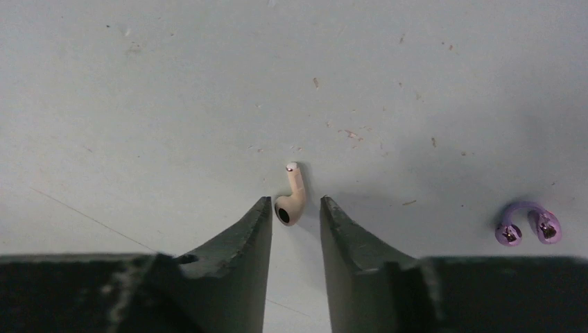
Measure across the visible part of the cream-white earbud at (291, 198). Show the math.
True span ≈ 2.9 cm
Edges: (283, 224), (300, 171)
Span in the image = √((300 − 283)² + (224 − 171)²) = 56 px
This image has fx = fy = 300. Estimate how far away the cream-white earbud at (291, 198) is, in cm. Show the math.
Depth = focal length × true span ÷ span in the image = 300 × 2.9 ÷ 56 = 15.5 cm
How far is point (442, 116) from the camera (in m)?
0.13
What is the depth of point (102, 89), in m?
0.12
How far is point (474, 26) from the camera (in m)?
0.11
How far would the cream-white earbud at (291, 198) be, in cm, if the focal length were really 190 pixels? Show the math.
Depth = focal length × true span ÷ span in the image = 190 × 2.9 ÷ 56 = 9.8 cm
